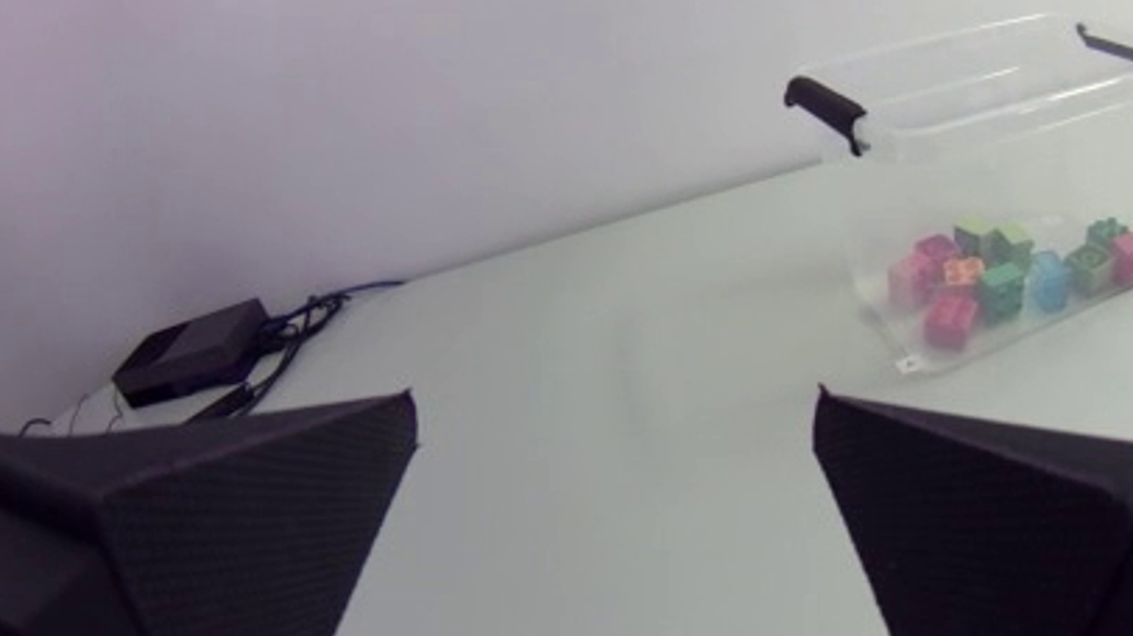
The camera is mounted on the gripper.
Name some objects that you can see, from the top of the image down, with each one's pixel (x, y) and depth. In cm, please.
- colorful toy block: [969, 235]; 32.5 cm
- colorful toy block: [1006, 244]; 33.0 cm
- colorful toy block: [1089, 269]; 34.8 cm
- colorful toy block: [958, 274]; 34.4 cm
- colorful toy block: [911, 280]; 36.5 cm
- colorful toy block: [1047, 283]; 34.9 cm
- colorful toy block: [1000, 291]; 34.9 cm
- colorful toy block: [950, 319]; 36.6 cm
- black cable: [283, 336]; 71.0 cm

